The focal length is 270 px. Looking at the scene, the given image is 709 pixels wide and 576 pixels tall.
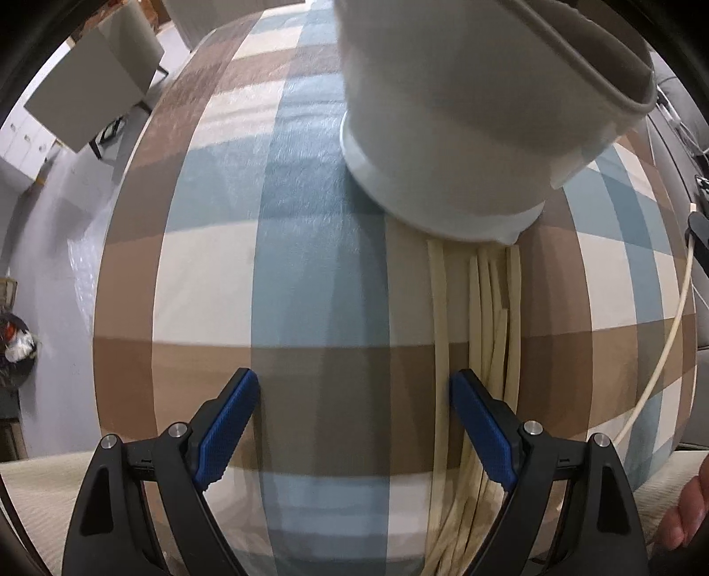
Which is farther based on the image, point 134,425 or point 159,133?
point 159,133

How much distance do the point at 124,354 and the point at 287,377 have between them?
0.350 ft

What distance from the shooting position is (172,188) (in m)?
0.134

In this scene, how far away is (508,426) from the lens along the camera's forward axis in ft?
0.227

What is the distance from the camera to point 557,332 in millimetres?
118

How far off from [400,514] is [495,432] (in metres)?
0.077

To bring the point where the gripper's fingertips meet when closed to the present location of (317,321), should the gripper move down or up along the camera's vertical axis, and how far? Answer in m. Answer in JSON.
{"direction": "up", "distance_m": 0.027}

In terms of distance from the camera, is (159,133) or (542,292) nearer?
(542,292)

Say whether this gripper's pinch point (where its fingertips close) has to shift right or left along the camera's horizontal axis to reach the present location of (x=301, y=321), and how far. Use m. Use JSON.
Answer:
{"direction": "left", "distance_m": 0.023}

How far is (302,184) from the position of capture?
131 millimetres

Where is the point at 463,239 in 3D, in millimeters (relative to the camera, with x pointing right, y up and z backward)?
(52, 30, -120)

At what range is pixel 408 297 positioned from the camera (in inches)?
4.76

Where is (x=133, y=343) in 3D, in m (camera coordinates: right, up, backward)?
(-0.127, -0.023, -0.119)

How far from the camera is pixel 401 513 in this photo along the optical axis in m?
0.104

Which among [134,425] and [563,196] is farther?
[563,196]

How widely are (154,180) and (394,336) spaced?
0.182 metres

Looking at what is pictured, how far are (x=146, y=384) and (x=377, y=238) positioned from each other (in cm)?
14.8

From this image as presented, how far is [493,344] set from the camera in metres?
0.116

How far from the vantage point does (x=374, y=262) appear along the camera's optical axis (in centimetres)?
12.4

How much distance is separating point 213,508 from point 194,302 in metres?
0.115

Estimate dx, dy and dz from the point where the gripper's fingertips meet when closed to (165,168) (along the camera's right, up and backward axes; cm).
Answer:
(-12.8, 12.6, -0.6)

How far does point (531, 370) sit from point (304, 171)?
15.8 cm

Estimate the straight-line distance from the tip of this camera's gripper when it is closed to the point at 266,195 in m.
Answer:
0.102

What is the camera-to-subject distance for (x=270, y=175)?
0.133 m

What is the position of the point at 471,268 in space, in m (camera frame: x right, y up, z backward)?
(0.057, 0.016, -0.122)
